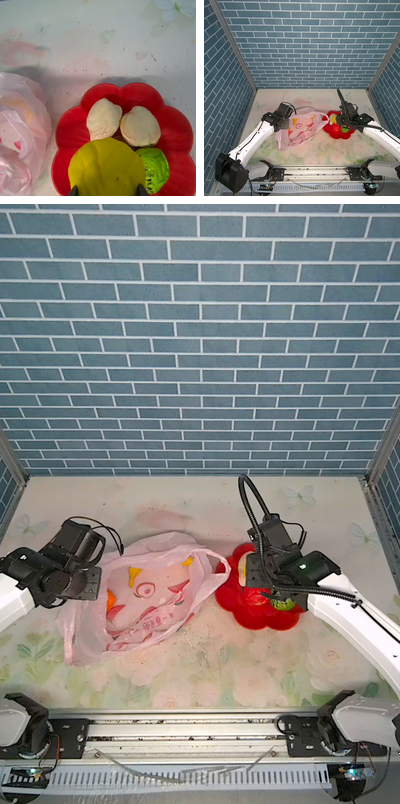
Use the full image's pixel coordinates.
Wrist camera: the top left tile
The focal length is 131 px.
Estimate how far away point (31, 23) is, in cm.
38.5
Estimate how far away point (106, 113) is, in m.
0.233
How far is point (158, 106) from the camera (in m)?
0.250
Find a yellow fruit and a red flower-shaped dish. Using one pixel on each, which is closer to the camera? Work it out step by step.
Yellow fruit: pixel (104, 165), depth: about 8.6 cm
Red flower-shaped dish: pixel (179, 135), depth: about 23.9 cm
Depths: 8.6 < 23.9
Closer to the camera: yellow fruit
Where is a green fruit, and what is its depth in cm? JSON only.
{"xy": [156, 167], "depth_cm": 20.2}
